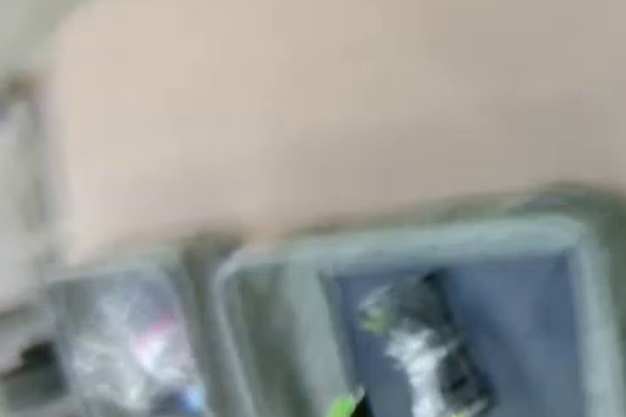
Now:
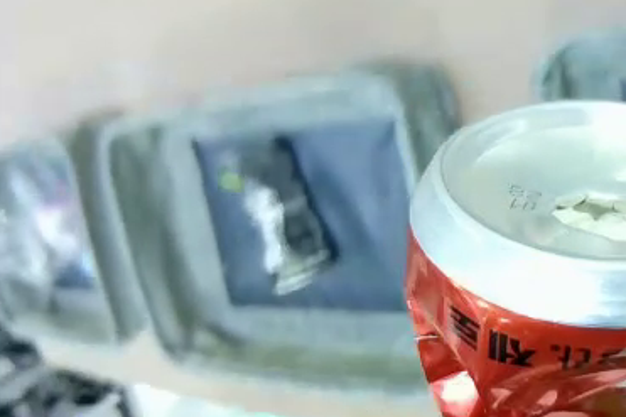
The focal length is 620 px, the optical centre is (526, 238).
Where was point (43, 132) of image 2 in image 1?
[139, 251]
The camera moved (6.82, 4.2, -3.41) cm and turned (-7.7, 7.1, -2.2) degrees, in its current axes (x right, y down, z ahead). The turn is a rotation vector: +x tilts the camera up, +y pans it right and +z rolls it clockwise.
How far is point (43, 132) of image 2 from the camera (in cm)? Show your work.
Match in image 1: (139, 251)
Lens distortion: too large to triangulate
Estimated depth ≈ 55.3 cm
